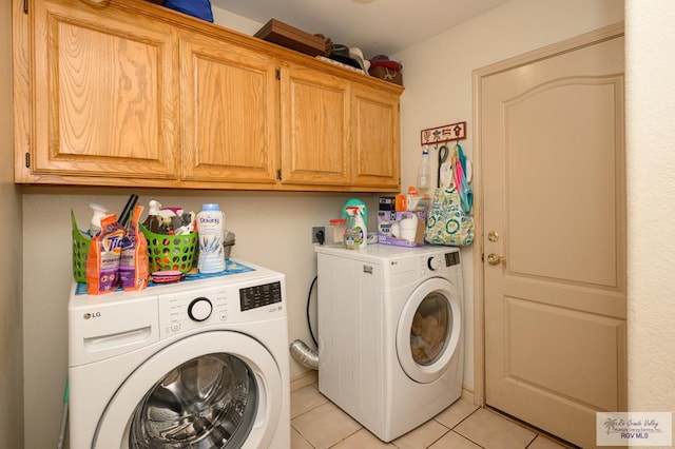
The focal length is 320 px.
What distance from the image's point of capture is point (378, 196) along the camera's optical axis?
262 cm

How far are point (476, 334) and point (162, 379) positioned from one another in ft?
5.70

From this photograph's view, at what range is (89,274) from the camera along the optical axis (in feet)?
3.44

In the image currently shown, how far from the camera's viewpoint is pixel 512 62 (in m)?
1.81

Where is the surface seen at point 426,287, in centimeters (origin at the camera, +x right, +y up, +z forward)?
(49, -35, 177)

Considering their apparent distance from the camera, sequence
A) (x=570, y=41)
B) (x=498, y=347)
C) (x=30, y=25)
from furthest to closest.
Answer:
(x=498, y=347) → (x=570, y=41) → (x=30, y=25)

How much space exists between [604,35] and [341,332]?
1992 millimetres

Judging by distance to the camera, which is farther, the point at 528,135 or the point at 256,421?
the point at 528,135

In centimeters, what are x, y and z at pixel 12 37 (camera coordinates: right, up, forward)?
(-112, 65, 111)

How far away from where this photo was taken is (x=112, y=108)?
1.28 metres

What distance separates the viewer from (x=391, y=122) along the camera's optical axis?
2334 millimetres

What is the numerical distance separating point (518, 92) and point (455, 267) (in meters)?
1.06

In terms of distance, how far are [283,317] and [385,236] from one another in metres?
1.05

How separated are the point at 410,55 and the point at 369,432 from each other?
2467 mm

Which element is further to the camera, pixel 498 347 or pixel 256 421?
pixel 498 347

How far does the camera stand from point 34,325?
1411 mm

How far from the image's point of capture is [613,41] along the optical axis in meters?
1.48

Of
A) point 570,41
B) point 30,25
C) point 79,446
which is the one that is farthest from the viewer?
point 570,41

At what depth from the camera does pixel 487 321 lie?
6.49 ft

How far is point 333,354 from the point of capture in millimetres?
1969

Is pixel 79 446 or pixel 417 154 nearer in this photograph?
pixel 79 446

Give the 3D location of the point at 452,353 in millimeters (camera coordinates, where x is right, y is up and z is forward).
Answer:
(693, -776, 1925)

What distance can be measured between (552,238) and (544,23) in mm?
1132
